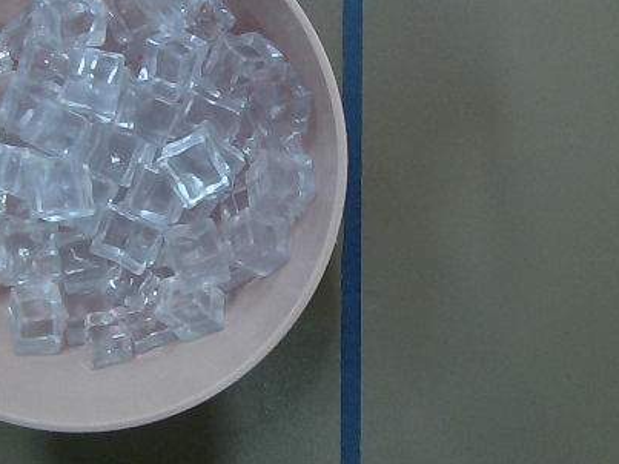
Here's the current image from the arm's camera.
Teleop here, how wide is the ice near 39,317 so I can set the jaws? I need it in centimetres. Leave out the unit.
2.5
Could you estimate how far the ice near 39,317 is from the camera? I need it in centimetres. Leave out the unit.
31.4
